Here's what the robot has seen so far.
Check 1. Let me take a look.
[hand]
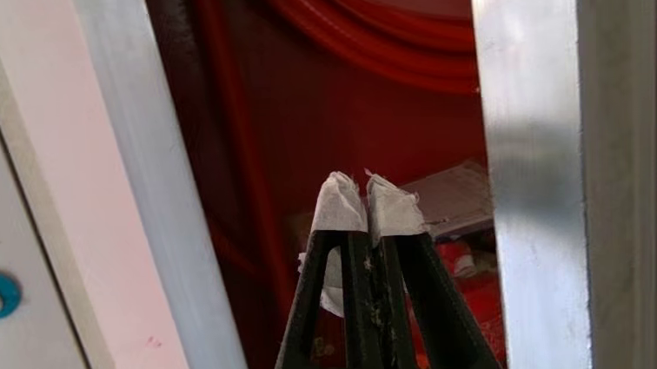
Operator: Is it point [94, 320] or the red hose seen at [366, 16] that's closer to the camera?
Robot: The red hose seen at [366, 16].
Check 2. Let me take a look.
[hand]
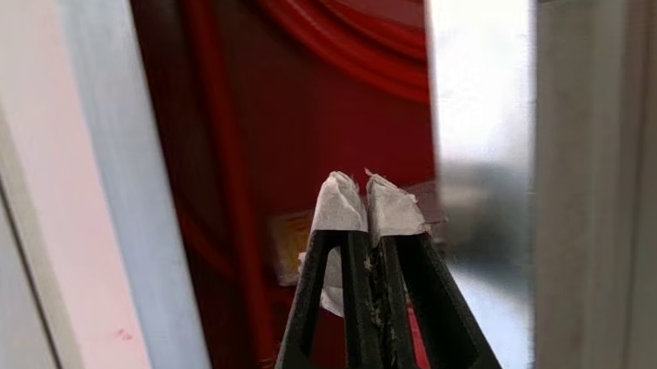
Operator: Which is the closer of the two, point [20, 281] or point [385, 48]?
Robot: Point [385, 48].
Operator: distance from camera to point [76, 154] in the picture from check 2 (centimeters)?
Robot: 48.6 centimeters.
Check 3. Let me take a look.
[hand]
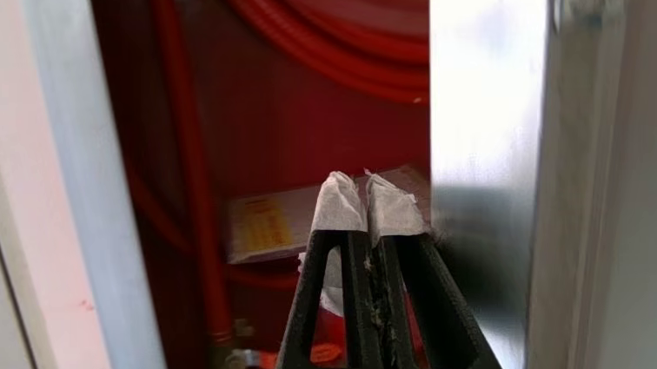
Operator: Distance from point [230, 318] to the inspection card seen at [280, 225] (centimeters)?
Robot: 10.6 centimeters.
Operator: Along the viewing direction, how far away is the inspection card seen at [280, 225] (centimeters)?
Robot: 47.6 centimeters.
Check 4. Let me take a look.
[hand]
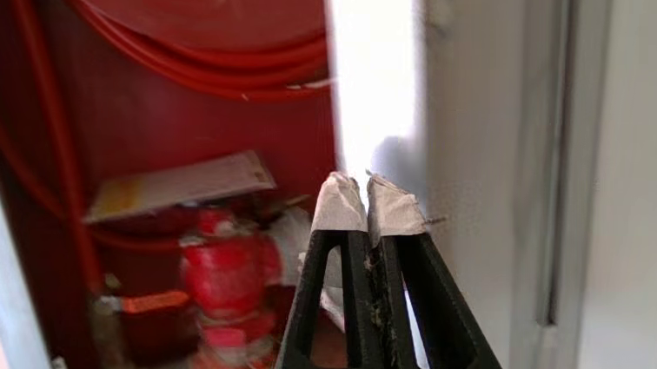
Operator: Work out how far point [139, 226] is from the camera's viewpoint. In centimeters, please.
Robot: 68.9 centimeters.
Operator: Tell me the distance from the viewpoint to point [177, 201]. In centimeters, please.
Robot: 57.4 centimeters.
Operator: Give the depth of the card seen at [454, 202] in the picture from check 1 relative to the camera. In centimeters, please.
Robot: 47.0 centimeters.
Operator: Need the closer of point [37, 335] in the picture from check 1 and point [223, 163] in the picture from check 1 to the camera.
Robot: Point [223, 163] in the picture from check 1.
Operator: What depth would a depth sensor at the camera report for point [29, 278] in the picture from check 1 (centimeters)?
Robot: 52.9 centimeters.
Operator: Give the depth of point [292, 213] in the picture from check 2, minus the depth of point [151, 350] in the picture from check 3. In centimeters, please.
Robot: 14.0 centimeters.
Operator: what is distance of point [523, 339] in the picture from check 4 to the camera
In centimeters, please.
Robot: 72.4 centimeters.
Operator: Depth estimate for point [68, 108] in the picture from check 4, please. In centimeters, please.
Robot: 62.9 centimeters.
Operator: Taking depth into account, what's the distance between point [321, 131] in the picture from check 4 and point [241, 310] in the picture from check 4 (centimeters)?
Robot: 25.3 centimeters.
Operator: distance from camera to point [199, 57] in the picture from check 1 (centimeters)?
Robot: 43.7 centimeters.
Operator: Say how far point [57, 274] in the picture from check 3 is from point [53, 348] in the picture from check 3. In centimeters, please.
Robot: 8.4 centimeters.
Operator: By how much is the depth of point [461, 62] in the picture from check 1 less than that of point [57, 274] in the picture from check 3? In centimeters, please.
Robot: 8.0 centimeters.
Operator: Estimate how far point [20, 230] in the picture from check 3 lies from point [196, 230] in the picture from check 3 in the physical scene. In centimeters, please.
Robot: 18.6 centimeters.
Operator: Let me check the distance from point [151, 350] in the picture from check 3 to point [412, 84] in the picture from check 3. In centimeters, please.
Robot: 29.9 centimeters.
